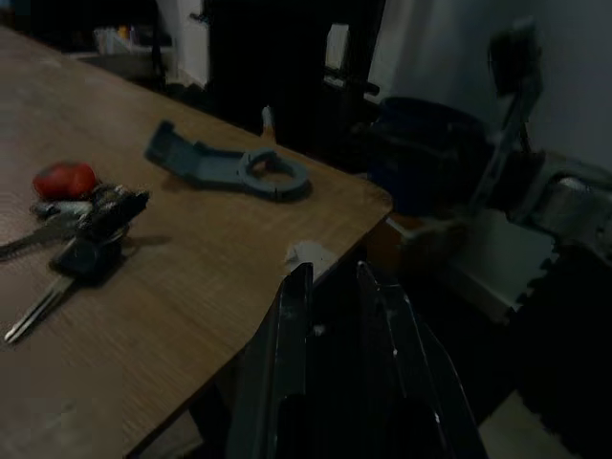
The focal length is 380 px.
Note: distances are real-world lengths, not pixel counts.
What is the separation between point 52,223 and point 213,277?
4.46 inches

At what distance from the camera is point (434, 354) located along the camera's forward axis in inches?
2.85

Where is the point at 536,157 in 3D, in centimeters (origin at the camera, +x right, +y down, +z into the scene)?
(16.8, -5.2, 27.4)

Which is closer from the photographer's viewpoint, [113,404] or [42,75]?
[113,404]

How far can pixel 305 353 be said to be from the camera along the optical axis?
0.07 m

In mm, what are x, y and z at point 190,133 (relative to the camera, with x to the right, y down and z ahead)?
(-119, -99, 395)

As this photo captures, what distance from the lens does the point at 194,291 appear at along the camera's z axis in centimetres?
22.1

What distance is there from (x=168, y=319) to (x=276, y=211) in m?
0.13

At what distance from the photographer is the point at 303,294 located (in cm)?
8.8

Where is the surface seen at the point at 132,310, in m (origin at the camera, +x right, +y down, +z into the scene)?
(-0.093, 0.044, 0.204)

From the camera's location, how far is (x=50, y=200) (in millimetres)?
266

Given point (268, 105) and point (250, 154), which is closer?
point (250, 154)

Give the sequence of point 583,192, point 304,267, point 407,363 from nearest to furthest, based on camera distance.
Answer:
point 407,363, point 304,267, point 583,192

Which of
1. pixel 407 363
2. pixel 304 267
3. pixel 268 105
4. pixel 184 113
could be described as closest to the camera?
pixel 407 363

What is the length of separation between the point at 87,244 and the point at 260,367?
196mm

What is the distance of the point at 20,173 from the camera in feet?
0.95

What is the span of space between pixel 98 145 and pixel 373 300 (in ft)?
1.11

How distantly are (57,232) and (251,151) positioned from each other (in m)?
0.17

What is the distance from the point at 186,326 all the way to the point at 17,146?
9.93 inches

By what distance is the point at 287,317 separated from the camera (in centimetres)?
8.1

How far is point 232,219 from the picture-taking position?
0.29m

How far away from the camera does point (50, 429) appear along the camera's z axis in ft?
0.50

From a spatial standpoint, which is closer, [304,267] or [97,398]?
[304,267]
